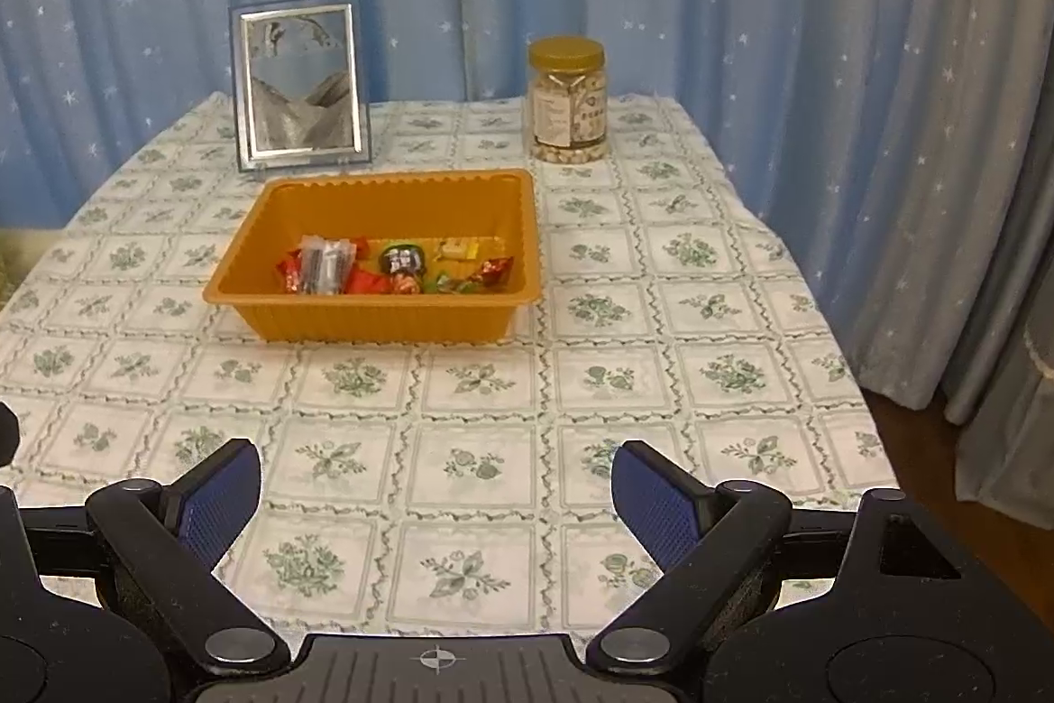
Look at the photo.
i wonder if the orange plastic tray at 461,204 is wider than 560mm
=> no
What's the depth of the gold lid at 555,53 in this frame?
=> about 76.8cm
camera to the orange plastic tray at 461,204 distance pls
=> about 67.5cm
